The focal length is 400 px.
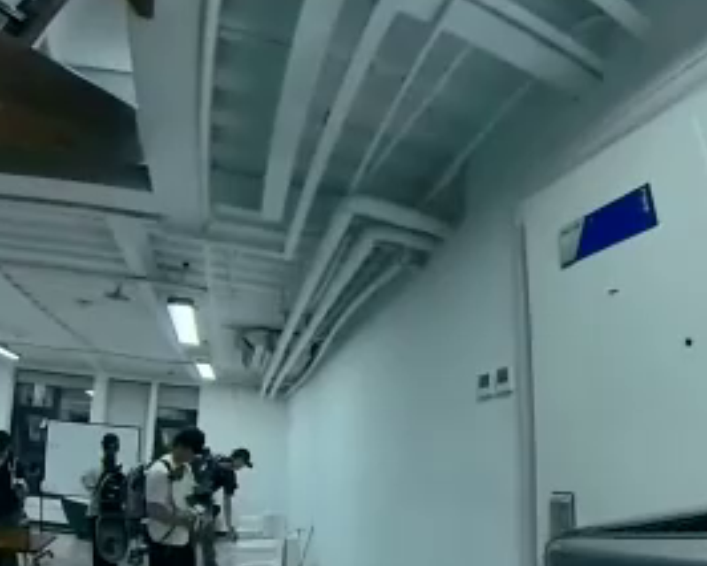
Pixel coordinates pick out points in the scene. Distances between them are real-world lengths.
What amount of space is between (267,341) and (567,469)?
130.62 inches

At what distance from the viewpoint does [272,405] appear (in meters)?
4.424

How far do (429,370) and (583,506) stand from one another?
1.035 m

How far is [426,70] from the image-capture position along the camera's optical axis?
4.290 feet

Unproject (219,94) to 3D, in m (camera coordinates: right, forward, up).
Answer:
(-0.543, 1.615, 0.750)

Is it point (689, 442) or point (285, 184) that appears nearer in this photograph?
point (689, 442)

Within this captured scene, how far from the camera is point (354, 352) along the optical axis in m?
2.812

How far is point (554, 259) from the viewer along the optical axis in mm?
967

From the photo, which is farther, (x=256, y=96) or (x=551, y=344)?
(x=256, y=96)

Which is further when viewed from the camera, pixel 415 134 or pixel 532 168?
pixel 415 134

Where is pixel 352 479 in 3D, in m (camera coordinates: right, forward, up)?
(-0.052, 2.438, -1.272)

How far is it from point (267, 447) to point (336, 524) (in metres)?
1.862

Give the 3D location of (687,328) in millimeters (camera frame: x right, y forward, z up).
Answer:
(607, 575, -56)

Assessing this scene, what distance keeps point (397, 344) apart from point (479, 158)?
3.340 ft

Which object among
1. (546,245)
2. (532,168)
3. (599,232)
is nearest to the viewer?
(599,232)

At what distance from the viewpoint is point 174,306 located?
115.01 inches

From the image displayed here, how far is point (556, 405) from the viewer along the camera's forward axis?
835 mm

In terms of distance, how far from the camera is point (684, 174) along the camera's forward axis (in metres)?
0.655

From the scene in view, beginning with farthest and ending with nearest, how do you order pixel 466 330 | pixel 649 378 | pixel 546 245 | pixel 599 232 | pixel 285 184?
pixel 285 184 > pixel 466 330 > pixel 546 245 > pixel 599 232 > pixel 649 378

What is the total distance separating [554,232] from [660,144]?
13.71 inches

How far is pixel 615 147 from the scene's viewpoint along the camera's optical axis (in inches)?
33.53

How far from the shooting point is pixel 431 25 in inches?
39.22

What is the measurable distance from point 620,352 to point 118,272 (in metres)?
3.022
